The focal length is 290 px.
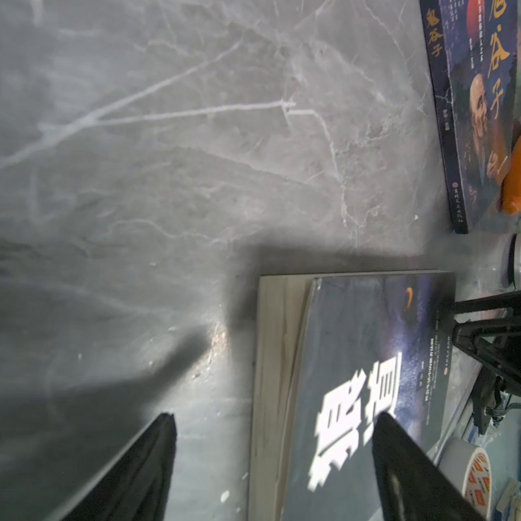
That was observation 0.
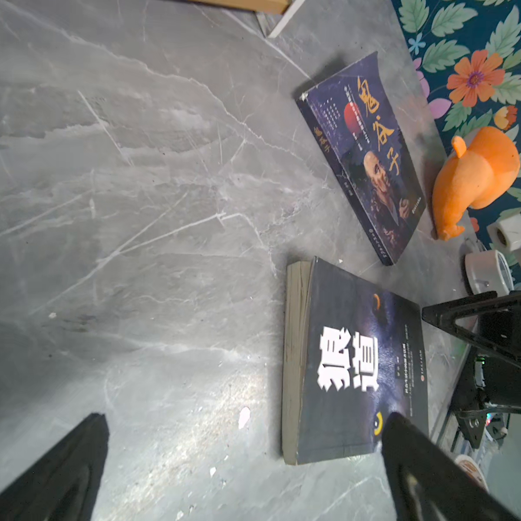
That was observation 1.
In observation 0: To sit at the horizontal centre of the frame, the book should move left.
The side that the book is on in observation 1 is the right.
